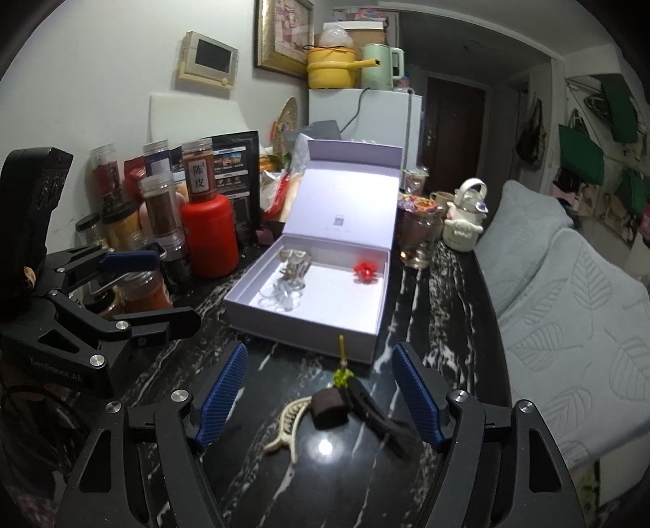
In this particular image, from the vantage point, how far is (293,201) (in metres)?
0.53

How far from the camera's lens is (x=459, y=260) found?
0.56 m

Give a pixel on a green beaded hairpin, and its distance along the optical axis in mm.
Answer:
[342, 372], 281 mm

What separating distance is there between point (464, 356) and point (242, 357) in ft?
1.13

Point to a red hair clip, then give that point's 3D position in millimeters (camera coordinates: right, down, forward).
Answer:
[365,271], at (85, -11, 469)

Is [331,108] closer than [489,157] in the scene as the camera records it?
Yes

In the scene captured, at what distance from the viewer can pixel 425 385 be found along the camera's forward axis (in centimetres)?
8.3

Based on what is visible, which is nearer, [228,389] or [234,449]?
[228,389]

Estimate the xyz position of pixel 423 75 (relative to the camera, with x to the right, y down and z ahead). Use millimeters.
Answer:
(1485, -2907, 2502)

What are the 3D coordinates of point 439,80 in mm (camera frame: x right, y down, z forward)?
(1718, -2825, 2450)

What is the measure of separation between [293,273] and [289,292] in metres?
0.04

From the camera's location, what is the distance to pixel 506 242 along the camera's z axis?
2.254ft

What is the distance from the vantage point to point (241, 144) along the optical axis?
0.47 meters

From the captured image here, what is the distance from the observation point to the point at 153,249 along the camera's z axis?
1.133 ft

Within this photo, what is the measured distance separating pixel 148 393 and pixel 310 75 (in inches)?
48.89

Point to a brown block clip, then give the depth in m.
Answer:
[330, 407], 0.232 m

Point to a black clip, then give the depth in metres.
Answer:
[380,418], 0.238 metres

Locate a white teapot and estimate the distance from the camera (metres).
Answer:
[465, 221], 0.526 metres

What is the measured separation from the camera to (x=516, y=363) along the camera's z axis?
1.150 ft

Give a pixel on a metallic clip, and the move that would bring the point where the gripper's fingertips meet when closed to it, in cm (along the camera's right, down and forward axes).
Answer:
(293, 260), offset (-4.5, -6.5, 29.3)

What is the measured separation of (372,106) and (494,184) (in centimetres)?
272.0

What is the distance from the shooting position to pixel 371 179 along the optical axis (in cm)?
52.3

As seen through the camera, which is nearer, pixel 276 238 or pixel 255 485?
pixel 255 485
